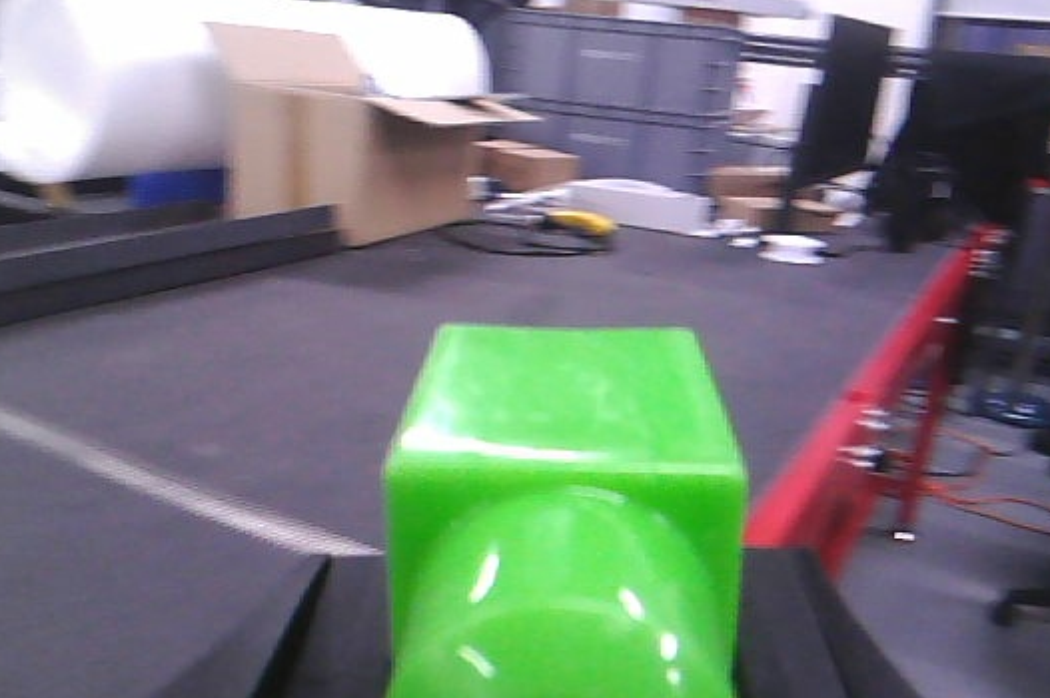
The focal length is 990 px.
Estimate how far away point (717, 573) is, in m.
0.093
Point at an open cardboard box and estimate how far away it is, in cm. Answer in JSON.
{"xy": [328, 150], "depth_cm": 158.3}
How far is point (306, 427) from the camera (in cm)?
95.0
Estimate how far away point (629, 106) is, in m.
2.401
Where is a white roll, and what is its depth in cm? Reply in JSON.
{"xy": [104, 70], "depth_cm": 158.8}
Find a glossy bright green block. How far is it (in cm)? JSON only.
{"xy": [567, 439], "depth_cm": 9.6}
